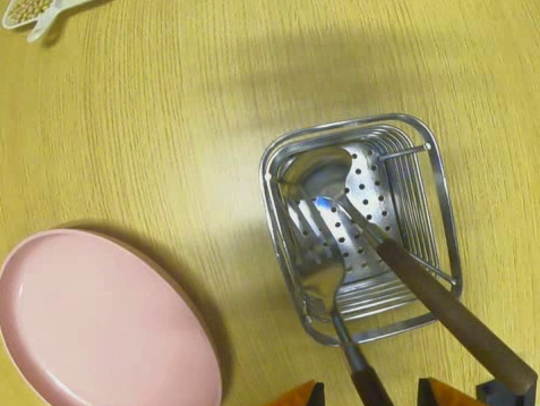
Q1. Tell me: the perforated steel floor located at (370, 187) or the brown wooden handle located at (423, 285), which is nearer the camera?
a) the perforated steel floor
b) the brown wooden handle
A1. b)

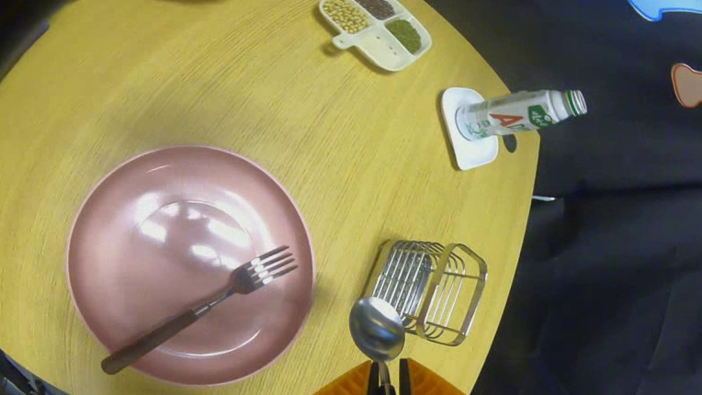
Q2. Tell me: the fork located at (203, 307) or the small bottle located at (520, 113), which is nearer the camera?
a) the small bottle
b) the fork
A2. b)

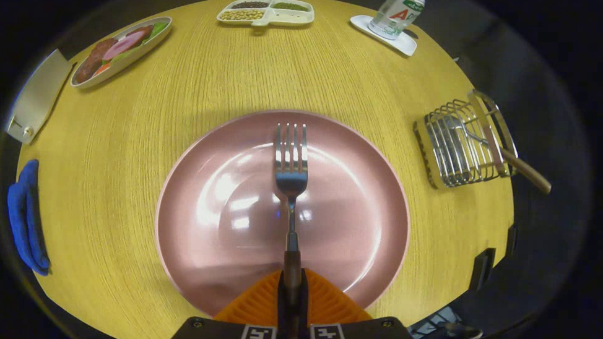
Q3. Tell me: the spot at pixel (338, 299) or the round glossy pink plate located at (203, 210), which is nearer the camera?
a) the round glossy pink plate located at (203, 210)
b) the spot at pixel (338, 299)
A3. b)

